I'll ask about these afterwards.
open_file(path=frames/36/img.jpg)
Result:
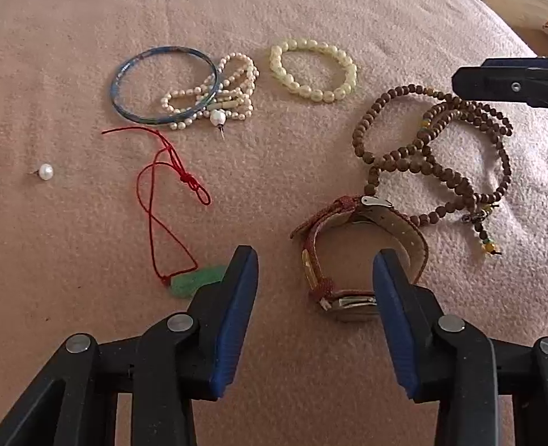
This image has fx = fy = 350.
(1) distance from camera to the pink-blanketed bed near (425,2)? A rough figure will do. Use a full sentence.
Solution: The range from the camera to the pink-blanketed bed near (425,2) is 300mm.
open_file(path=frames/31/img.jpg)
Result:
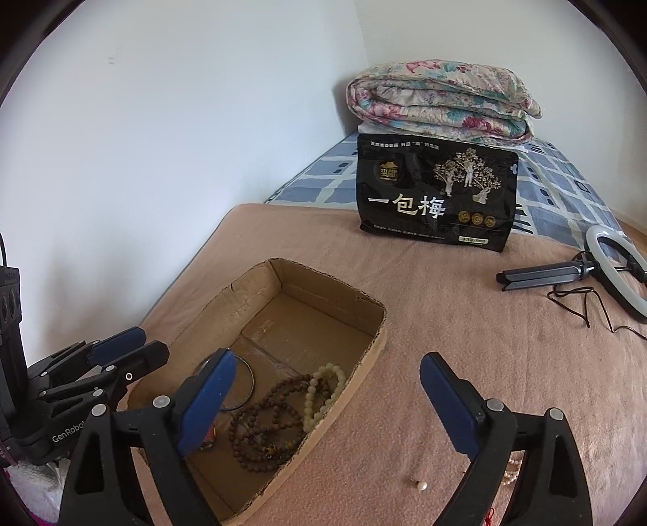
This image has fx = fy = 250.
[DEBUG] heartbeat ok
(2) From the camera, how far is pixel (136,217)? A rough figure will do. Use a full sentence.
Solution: The estimated depth of pixel (136,217) from the camera is 319mm.
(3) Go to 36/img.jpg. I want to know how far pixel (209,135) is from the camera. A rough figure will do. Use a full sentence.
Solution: Pixel (209,135) is at a depth of 185mm.
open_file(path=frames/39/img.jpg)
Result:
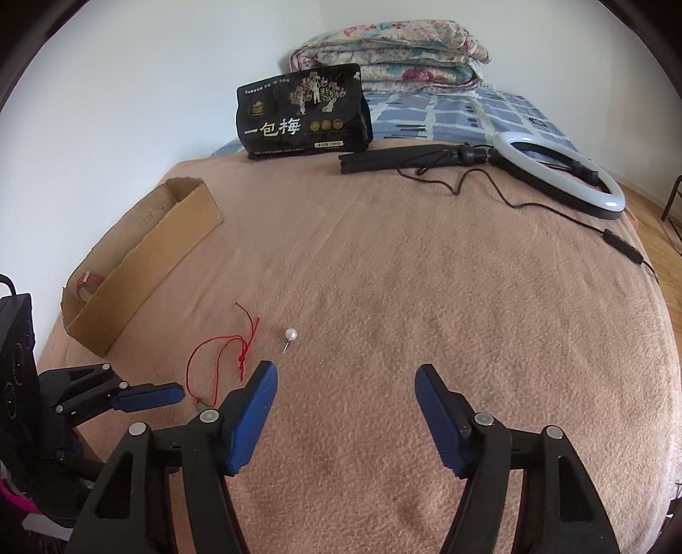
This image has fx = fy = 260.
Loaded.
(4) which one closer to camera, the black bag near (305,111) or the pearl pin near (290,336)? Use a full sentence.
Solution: Of the black bag near (305,111) and the pearl pin near (290,336), the one in front from the camera's view is the pearl pin.
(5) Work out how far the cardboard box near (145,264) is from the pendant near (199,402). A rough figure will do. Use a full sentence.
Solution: Measured in 3D, the distance from the cardboard box near (145,264) to the pendant near (199,402) is 179mm.
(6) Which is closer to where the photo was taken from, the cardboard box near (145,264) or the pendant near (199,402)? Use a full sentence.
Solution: In this photo, of the cardboard box near (145,264) and the pendant near (199,402), the one closer to the camera is the pendant.
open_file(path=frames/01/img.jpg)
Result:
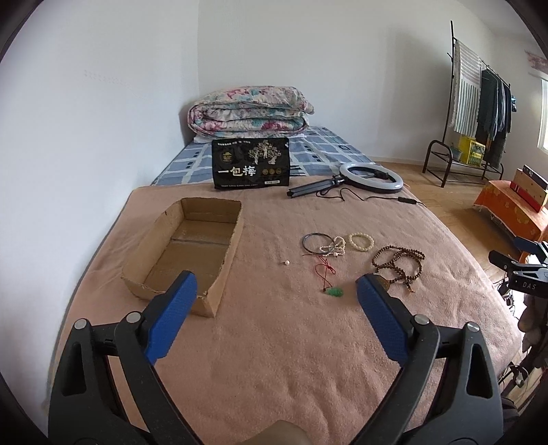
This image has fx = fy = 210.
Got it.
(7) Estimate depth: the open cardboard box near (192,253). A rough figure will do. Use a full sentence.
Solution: The z-distance from the camera to the open cardboard box near (192,253) is 403mm.
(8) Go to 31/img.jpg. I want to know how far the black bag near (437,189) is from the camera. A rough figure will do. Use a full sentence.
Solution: Seen from the camera, the black bag near (437,189) lies at a depth of 306mm.
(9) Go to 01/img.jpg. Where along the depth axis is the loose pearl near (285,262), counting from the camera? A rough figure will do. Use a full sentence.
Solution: Seen from the camera, the loose pearl near (285,262) lies at a depth of 393mm.
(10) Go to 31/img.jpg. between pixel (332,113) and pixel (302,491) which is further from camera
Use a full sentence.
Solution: Ranking pixel (332,113) and pixel (302,491) by depth, the farther comes out as pixel (332,113).
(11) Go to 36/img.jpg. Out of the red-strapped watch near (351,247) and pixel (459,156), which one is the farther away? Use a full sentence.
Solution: Comparing the red-strapped watch near (351,247) with pixel (459,156), the object at greater depth is pixel (459,156).
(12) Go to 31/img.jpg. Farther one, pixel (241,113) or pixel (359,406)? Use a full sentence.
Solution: When pixel (241,113) and pixel (359,406) are compared by camera distance, the farther is pixel (241,113).
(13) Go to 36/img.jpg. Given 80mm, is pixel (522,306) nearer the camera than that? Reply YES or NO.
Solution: NO
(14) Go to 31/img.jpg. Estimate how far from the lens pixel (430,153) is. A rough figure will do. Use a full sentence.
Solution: The picture puts pixel (430,153) at a depth of 283mm.
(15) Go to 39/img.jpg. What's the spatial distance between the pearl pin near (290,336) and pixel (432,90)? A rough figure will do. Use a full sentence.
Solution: The 3D distance between the pearl pin near (290,336) and pixel (432,90) comes to 997mm.
